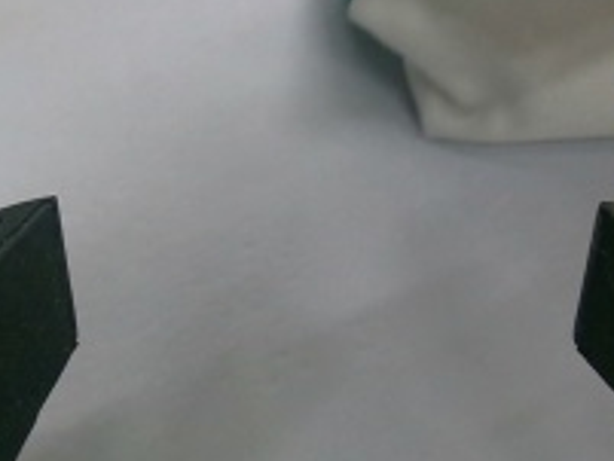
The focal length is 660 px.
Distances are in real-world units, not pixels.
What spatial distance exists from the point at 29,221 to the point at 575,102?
0.403 feet

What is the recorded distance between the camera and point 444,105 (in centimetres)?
16.5

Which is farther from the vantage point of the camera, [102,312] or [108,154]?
[108,154]

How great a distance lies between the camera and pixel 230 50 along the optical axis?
0.18m

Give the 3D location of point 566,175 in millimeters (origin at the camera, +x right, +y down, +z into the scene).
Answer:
(66, -14, 173)

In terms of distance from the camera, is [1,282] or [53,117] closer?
[1,282]

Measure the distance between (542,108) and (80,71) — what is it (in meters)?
0.11

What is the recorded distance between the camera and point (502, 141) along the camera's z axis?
16.6cm

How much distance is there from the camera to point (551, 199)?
6.62 inches

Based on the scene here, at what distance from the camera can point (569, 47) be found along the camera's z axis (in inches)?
5.84

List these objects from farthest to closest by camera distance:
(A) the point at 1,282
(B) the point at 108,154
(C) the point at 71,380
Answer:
(B) the point at 108,154 > (C) the point at 71,380 > (A) the point at 1,282

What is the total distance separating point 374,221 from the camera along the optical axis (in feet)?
0.52

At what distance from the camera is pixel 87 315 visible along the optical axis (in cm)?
13.4

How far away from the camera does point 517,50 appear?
150 mm

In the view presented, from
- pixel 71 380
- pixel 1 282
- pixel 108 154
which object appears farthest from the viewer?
pixel 108 154

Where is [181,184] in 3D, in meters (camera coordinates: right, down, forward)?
(-0.029, -0.011, 0.154)

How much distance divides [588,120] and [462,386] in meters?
0.07

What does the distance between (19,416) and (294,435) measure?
5.9 centimetres

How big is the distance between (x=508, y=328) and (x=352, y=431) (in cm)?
4.3

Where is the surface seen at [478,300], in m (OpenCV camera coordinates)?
(0.038, 0.016, 0.150)

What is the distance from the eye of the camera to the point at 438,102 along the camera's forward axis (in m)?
0.17

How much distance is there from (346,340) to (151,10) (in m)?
0.11

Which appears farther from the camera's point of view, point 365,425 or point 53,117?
point 53,117
